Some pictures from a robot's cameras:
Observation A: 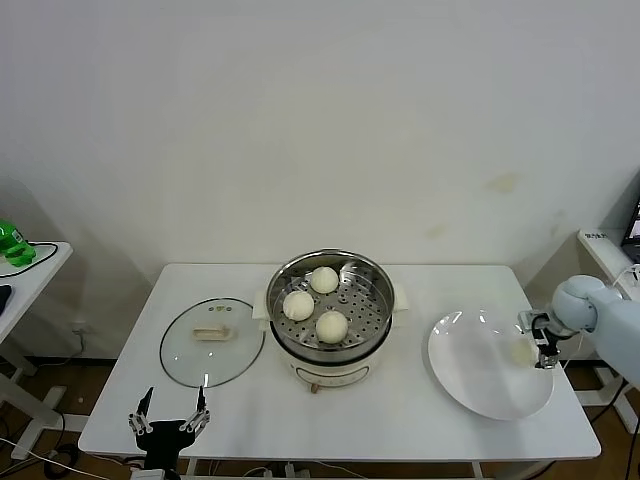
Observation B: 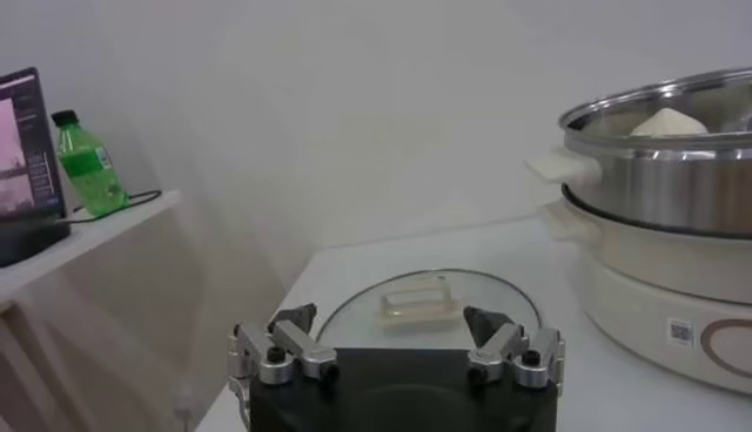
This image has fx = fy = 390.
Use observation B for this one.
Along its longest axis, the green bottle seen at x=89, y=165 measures 0.165 m.
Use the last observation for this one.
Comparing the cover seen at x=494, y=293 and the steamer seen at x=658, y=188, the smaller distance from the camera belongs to the steamer.
